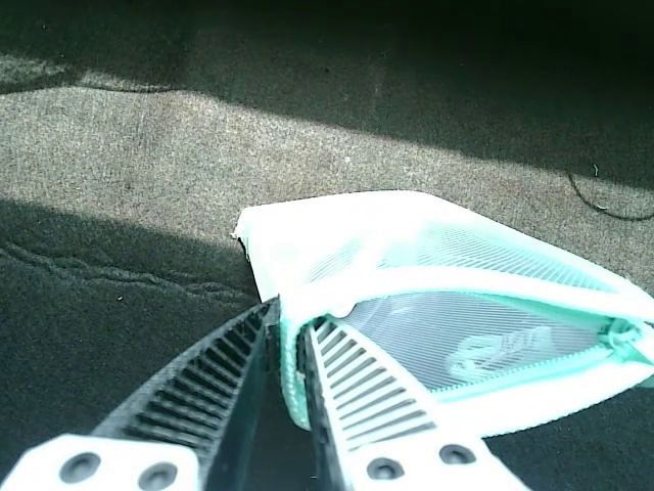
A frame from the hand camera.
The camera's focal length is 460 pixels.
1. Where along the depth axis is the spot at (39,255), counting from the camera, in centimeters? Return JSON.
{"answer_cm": 24}
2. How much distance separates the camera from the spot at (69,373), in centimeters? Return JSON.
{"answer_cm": 25}
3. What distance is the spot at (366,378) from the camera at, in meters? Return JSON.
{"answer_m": 0.10}
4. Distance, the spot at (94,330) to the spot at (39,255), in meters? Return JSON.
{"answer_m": 0.05}
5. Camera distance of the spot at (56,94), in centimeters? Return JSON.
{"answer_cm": 24}
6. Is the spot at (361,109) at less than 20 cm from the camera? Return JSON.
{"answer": false}
